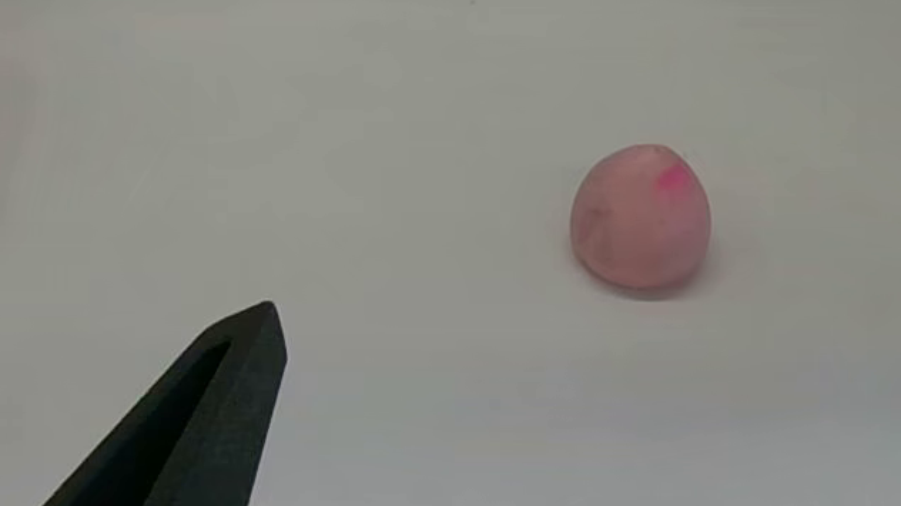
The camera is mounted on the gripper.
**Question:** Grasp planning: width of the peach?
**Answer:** 0.058 metres

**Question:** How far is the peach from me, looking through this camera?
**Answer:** 0.371 metres

